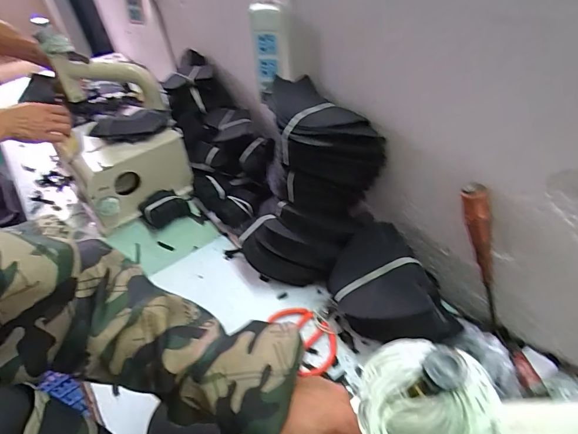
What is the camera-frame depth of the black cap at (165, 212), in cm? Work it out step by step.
Opposite edges: (141, 219), (185, 199)
Real span parallel to the image plane ≈ 10.8 cm
Span in pixels = √((185 - 141)² + (219 - 199)²) = 48 px
Focal length ≈ 370 px
Distance from the camera = focal length · real span / span in pixels = 370 · 10.8 / 48 = 83.3 cm
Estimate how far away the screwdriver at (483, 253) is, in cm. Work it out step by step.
Opposite edges: (473, 182), (494, 328)
Real span parallel to the image plane ≈ 20.5 cm
Span in pixels = √((494 - 473)² + (328 - 182)²) = 148 px
Distance from the camera = focal length · real span / span in pixels = 370 · 20.5 / 148 = 51.2 cm
